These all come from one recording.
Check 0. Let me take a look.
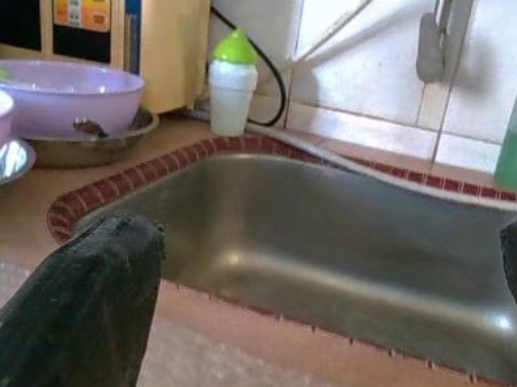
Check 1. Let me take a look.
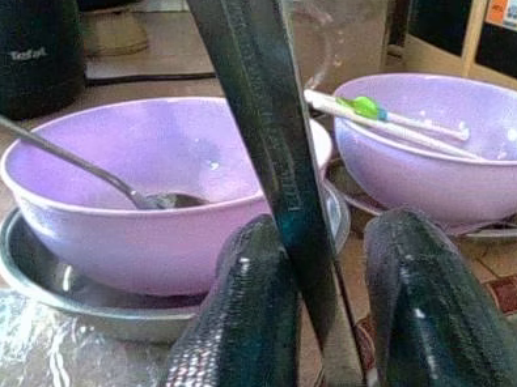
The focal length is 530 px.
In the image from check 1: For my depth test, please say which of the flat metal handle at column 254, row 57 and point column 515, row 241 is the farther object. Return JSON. {"value": "point column 515, row 241"}
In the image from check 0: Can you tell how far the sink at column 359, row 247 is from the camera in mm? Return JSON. {"value_mm": 585}
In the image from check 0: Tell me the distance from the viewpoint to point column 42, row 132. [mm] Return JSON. {"value_mm": 425}
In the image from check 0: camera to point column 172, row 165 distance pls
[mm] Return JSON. {"value_mm": 510}
